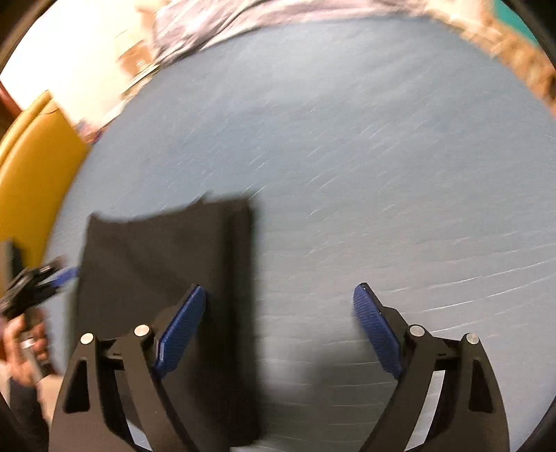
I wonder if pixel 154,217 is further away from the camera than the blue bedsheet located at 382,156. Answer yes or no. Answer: Yes.
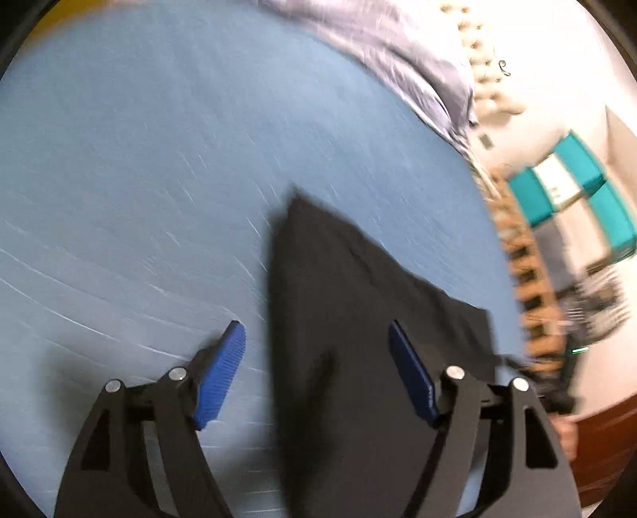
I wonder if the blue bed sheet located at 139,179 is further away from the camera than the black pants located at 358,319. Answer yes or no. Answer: No.
